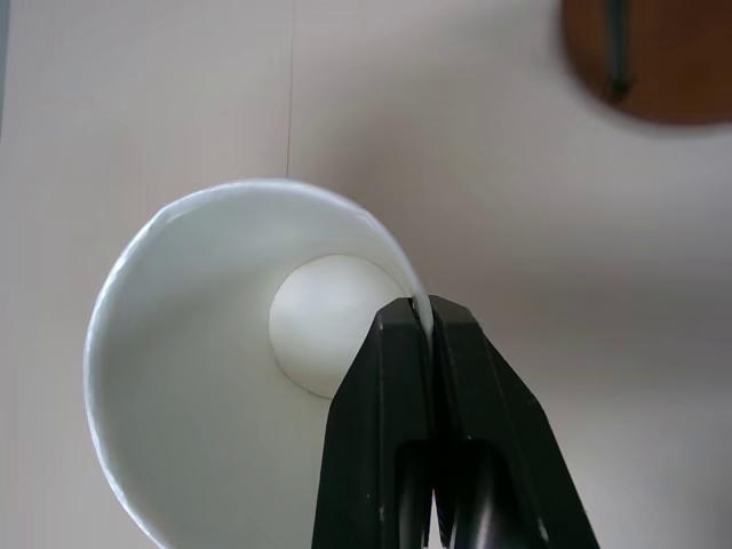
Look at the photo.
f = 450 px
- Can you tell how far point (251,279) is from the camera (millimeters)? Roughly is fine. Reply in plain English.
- Estimated at 135 millimeters.
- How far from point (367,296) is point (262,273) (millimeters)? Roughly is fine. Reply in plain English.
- Roughly 33 millimeters.
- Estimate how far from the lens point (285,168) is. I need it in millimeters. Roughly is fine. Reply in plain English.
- Estimated at 274 millimeters.
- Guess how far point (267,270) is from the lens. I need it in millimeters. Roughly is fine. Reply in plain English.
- Roughly 138 millimeters from the viewpoint.
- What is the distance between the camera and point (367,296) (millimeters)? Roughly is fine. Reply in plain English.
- It's 144 millimeters away.
